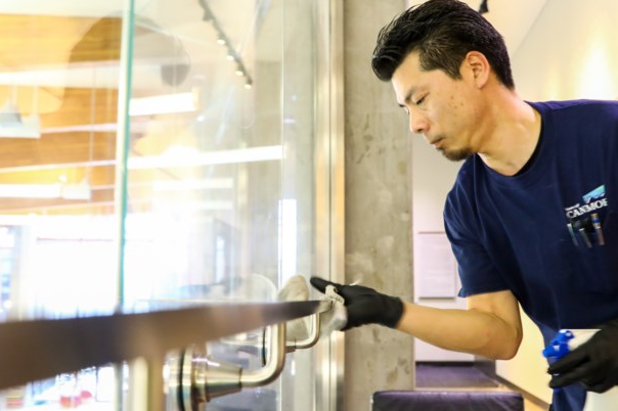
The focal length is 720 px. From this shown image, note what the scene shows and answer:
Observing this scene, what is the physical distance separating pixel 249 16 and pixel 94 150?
100 cm

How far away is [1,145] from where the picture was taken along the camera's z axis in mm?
859

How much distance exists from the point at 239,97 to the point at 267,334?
0.81m

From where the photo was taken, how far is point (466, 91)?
1.50m

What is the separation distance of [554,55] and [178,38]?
6.46 meters

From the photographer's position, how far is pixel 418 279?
11.4 meters

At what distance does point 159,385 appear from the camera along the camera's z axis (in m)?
0.29

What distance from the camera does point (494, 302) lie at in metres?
1.67

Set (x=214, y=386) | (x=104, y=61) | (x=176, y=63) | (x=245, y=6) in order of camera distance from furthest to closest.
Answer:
(x=245, y=6) → (x=176, y=63) → (x=104, y=61) → (x=214, y=386)

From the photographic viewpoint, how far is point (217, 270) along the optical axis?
135 cm

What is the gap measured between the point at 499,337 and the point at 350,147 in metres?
1.87

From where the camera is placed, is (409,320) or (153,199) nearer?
(153,199)

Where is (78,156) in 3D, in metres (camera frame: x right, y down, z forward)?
(-0.31, -0.07, 0.96)

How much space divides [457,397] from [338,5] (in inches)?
72.4

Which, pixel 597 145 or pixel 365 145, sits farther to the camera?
pixel 365 145

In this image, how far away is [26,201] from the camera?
0.78 m

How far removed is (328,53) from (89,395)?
8.83ft

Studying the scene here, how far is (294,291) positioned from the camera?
1.37 metres

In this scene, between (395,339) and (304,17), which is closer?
(304,17)

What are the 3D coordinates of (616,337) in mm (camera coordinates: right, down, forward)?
(523, 226, 1245)

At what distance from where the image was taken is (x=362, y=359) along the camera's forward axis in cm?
333

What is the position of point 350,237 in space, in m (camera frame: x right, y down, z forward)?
(0.19, 0.15, 3.36)

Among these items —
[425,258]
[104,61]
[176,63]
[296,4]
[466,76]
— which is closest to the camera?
[104,61]
